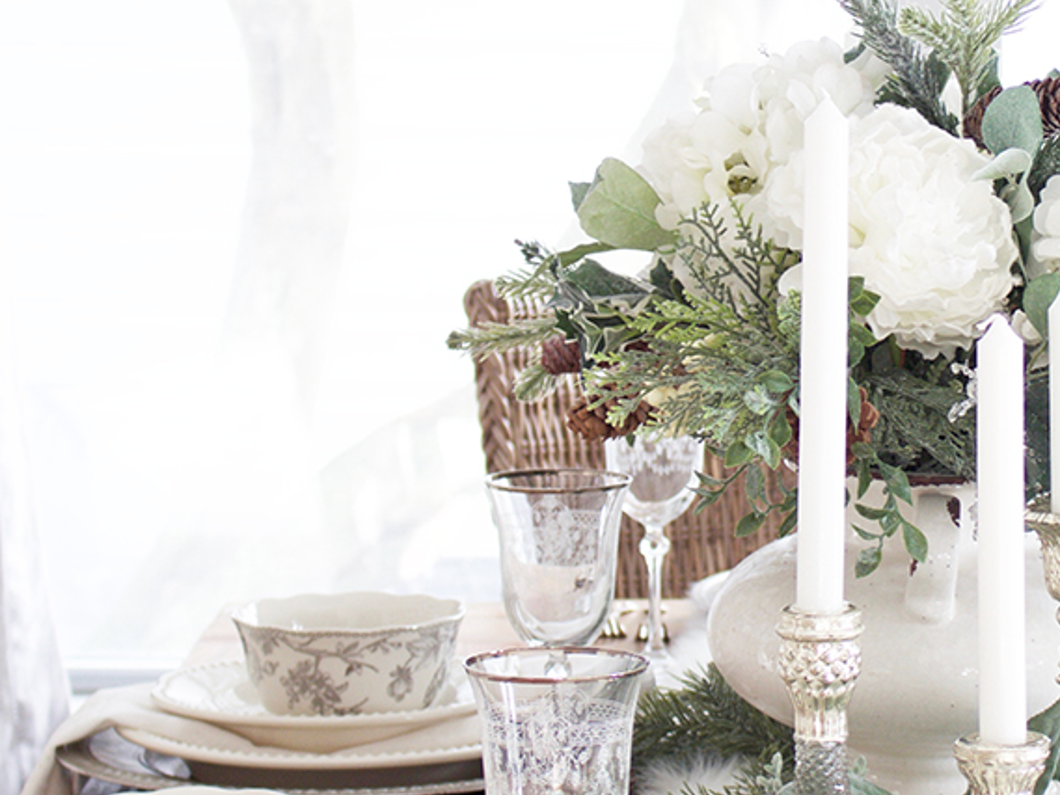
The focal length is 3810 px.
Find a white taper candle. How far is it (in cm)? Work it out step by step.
Position in the image: (820, 365)
Endpoints: (820, 611), (826, 103)
Size in pixels = sqrt((826 - 820)**2 + (611 - 103)**2) = 508 px
Actual size ~ 24.0 cm
Depth = focal length * actual size / size in pixels = 3810 * 24.0 / 508 = 180.0 cm
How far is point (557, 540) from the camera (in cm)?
208.0
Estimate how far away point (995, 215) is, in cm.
197.5
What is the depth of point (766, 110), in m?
2.03
